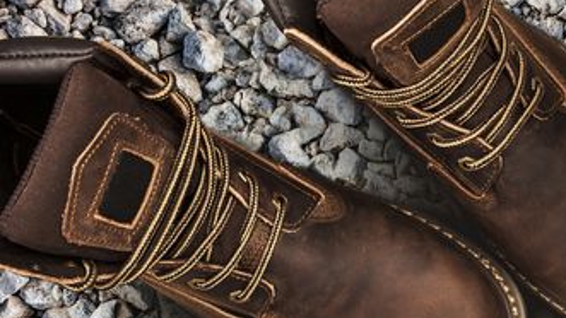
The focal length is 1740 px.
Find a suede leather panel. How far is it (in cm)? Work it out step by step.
Location: (101, 188)
Endpoints: (84, 245), (142, 122)
Size in the image = √((142 - 84)² + (245 - 122)²) = 136 px
Real size ≈ 6.2 cm
Depth = focal length × real size / size in the image = 1740 × 6.2 / 136 = 79.3 cm
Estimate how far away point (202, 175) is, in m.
0.843
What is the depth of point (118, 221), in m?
0.806
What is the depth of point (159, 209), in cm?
81.8
